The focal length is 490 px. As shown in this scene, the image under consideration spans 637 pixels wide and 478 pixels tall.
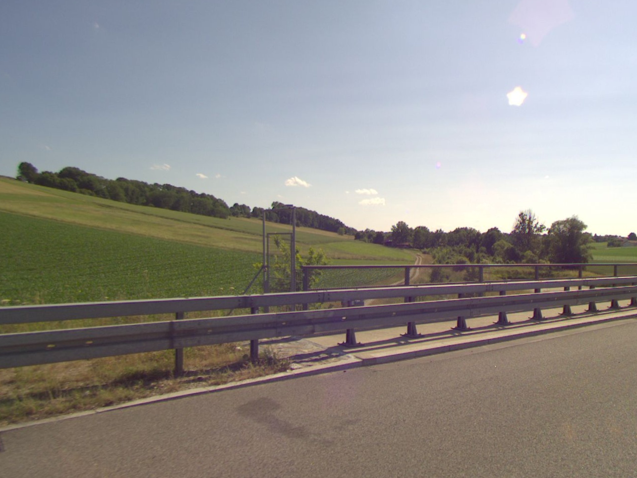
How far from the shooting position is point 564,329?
9.51 metres

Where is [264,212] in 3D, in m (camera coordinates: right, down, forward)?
(-0.99, -0.47, 9.39)

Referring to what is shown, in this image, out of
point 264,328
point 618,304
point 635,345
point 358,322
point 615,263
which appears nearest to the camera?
point 264,328

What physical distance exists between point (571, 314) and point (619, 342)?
3024mm

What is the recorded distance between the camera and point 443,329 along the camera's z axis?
886 centimetres

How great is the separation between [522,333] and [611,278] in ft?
18.0

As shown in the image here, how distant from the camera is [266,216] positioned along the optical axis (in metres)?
9.46

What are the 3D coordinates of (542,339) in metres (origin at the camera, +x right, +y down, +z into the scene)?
(4.12, 1.77, 8.62)

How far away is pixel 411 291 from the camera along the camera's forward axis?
8126mm

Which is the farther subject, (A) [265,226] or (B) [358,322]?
(A) [265,226]

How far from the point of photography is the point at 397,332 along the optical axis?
855 centimetres

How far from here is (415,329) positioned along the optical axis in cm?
819

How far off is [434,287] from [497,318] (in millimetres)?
2823

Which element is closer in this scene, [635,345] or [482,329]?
[635,345]

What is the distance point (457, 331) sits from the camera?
343 inches

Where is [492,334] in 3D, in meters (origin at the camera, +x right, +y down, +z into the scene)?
(3.16, 1.66, 8.59)

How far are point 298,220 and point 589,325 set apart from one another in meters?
6.76

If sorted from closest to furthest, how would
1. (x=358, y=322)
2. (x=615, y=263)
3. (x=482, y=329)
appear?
1. (x=358, y=322)
2. (x=482, y=329)
3. (x=615, y=263)

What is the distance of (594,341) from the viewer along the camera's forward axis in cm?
820

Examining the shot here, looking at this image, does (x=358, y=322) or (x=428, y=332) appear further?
(x=428, y=332)

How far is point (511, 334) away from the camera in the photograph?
8.63 metres

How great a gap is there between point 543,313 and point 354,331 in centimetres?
567

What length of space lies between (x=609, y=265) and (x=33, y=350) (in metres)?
15.3
